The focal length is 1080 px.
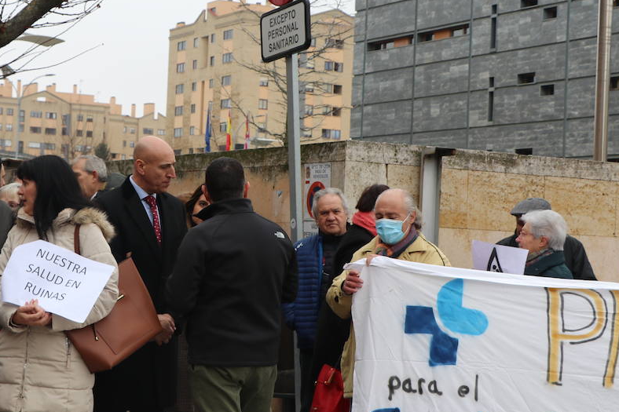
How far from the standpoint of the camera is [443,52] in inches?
1930

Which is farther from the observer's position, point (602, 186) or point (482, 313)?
point (602, 186)

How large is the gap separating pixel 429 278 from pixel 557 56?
40623 mm

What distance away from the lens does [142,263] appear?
5.87 metres

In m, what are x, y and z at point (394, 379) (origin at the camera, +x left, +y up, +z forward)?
(-0.43, -0.88, 5.56)

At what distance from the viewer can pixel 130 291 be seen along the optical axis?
17.4 ft

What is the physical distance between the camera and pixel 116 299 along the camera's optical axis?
5.06m

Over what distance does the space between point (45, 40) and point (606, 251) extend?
7.71m

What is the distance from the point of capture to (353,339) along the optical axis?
5955 mm

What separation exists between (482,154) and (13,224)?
534 centimetres

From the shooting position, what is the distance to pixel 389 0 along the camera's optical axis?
170 ft

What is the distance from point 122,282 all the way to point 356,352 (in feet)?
4.12

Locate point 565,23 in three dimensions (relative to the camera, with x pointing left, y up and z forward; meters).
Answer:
(-10.26, 7.35, 44.26)

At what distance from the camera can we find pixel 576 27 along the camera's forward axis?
1728 inches

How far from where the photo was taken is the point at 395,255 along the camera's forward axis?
19.6 ft

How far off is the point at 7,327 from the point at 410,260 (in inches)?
86.5

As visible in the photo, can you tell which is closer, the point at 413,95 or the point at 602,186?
the point at 602,186

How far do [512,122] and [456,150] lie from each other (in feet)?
123

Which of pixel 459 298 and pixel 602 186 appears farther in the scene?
pixel 602 186

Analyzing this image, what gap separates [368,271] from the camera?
5.62 meters

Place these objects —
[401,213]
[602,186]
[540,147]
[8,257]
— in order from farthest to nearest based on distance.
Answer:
1. [540,147]
2. [602,186]
3. [401,213]
4. [8,257]

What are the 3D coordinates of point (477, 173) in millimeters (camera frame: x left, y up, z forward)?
(-1483, 288, 9738)

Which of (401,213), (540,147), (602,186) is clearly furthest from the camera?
(540,147)
